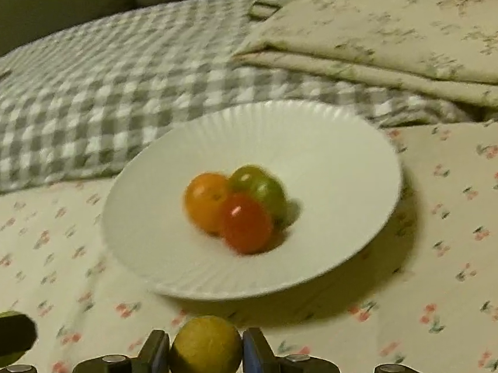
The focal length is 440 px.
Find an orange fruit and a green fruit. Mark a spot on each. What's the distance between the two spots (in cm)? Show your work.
Orange fruit: pixel (204, 200), depth: about 29.8 cm
Green fruit: pixel (259, 184), depth: about 30.0 cm
Difference in the image plane: about 4.0 cm
Depth difference = 30.0 - 29.8 = 0.2 cm
Distance = sqrt(difference in the image plane^2 + depth difference^2) = sqrt(4.0^2 + 0.2^2) = 4.0 cm
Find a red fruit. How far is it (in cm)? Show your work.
Location: (246, 220)
Edges: (220, 209), (271, 241)
Size in the image = sqrt((271 - 220)^2 + (241 - 209)^2) = 60 px
True size: about 3.8 cm
Depth = focal length * true size / size in the image = 440 * 3.8 / 60 = 27.9 cm
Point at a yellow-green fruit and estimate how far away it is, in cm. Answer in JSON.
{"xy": [205, 350], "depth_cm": 12.9}
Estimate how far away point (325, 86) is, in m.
0.368
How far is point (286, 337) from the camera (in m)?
0.243
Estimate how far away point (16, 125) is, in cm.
46.4
